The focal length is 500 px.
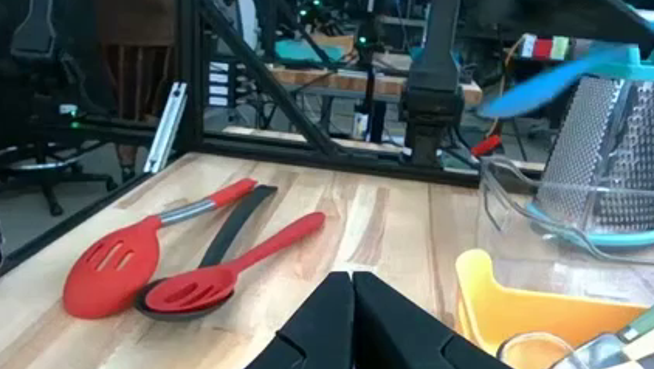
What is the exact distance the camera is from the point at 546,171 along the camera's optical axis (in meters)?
0.622

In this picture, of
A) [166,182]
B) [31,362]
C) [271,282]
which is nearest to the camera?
[31,362]

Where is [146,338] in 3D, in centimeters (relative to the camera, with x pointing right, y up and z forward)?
(-13.6, -11.6, 36.7)

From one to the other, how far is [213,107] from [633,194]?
62.9cm

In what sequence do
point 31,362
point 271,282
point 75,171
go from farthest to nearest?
point 75,171, point 271,282, point 31,362

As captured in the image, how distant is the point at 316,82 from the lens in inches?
77.35

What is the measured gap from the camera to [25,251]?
47.1 centimetres

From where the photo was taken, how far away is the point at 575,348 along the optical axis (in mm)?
361

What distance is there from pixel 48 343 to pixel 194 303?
4.20 inches

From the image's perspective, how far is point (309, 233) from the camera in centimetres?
55.4

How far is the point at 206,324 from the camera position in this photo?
389 millimetres

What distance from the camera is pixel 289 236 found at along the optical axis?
52.1 cm

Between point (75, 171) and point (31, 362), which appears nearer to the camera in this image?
point (31, 362)

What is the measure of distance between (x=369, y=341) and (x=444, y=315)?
0.364m

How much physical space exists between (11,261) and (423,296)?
0.380 m

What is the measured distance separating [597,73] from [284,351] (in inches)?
23.19

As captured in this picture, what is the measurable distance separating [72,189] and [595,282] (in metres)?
3.094

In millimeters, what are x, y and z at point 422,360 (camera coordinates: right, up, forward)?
(13, -24, 68)

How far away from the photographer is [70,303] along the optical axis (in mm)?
387

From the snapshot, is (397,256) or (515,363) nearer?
(515,363)

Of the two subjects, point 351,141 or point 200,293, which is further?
point 351,141

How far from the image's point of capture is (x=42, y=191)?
2.838 m

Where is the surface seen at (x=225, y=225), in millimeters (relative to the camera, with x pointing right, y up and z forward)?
(-111, -45, 547)
